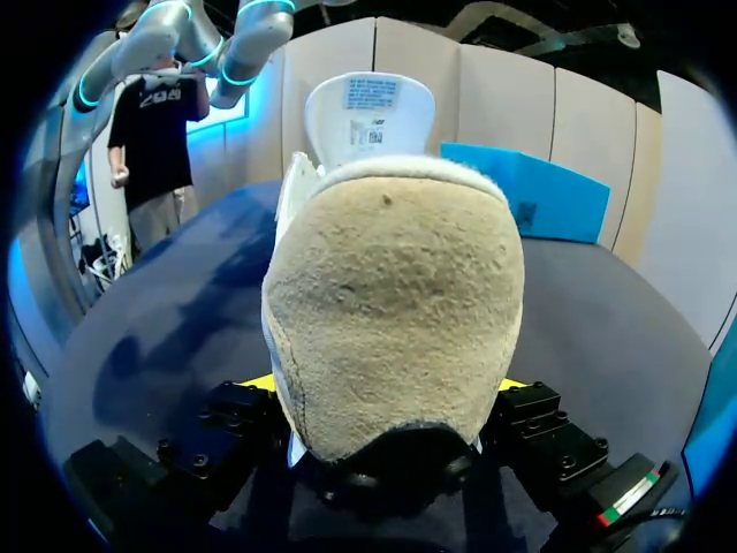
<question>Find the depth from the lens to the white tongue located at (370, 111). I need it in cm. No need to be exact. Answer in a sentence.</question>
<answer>The camera is separated from the white tongue located at (370, 111) by 12 cm.</answer>
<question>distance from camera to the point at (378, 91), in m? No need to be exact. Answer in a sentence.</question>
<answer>The point at (378, 91) appears at a camera distance of 0.11 m.</answer>
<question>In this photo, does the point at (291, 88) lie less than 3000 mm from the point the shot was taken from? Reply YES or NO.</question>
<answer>YES</answer>
